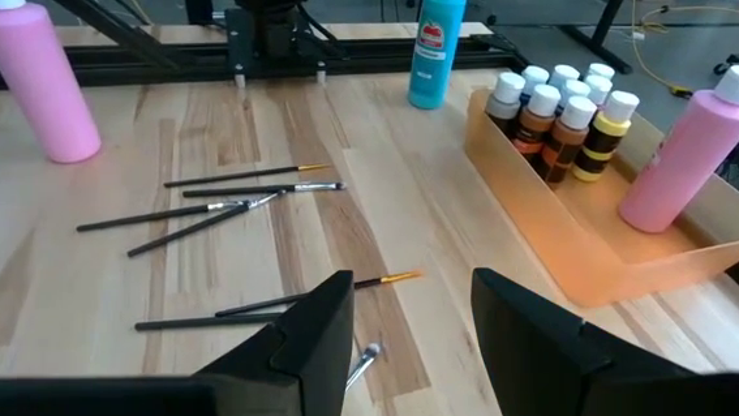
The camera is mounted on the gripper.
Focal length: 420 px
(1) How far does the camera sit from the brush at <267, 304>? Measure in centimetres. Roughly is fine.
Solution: The brush at <267, 304> sits about 32 centimetres away.
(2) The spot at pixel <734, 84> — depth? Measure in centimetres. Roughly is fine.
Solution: I'd estimate 33 centimetres.
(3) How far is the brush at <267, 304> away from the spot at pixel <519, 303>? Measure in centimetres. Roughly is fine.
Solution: 27 centimetres
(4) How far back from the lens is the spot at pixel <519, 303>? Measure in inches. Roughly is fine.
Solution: Roughly 3 inches from the viewpoint.
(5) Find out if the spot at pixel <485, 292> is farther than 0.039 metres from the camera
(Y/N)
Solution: Y
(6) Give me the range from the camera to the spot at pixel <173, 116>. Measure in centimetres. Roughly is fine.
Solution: Roughly 49 centimetres.
